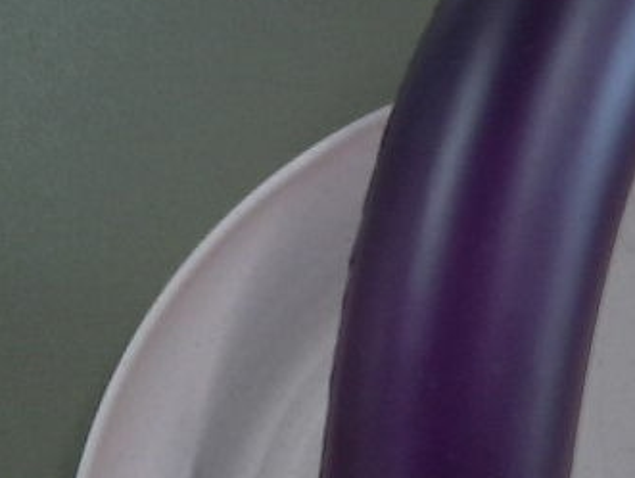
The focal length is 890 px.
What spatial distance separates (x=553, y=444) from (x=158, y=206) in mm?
131

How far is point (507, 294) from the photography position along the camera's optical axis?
13.0 cm

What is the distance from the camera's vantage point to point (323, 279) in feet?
0.67

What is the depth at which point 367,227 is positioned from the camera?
0.14 metres

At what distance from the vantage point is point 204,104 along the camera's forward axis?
0.23 meters

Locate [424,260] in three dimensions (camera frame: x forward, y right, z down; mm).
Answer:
(132, 16, 3)

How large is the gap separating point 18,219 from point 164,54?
0.06 meters

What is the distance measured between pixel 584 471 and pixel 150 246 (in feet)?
0.39

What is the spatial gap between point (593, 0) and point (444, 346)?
5.7cm

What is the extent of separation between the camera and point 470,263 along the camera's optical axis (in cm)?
13.0

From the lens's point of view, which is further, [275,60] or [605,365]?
[275,60]

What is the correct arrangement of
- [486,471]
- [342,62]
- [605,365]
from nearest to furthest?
[486,471]
[605,365]
[342,62]

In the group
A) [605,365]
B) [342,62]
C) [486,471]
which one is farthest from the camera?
[342,62]

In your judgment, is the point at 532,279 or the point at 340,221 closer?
the point at 532,279

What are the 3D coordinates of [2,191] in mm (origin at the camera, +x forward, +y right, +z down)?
(243, -84, -13)

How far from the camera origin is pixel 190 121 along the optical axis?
23.5 cm

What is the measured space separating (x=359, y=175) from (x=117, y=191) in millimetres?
72

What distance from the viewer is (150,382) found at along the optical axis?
197mm

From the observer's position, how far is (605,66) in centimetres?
13.6

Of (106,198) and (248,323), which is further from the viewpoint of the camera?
(106,198)

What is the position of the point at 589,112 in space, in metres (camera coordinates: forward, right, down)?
(0.135, 0.041, -0.019)

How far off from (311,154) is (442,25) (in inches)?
2.20

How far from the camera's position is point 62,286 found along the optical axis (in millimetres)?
234
